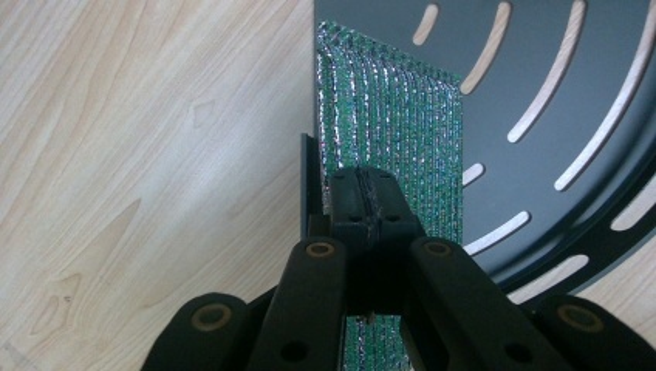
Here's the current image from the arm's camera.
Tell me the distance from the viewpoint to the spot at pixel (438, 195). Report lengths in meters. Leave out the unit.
0.168
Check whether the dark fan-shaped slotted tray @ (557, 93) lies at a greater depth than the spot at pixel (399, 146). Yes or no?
yes
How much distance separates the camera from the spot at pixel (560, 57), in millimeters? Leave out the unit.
193
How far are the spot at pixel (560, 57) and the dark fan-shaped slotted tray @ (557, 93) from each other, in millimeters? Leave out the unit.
20
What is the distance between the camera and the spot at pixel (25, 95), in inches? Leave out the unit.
8.9
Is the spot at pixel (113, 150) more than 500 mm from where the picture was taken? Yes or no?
no
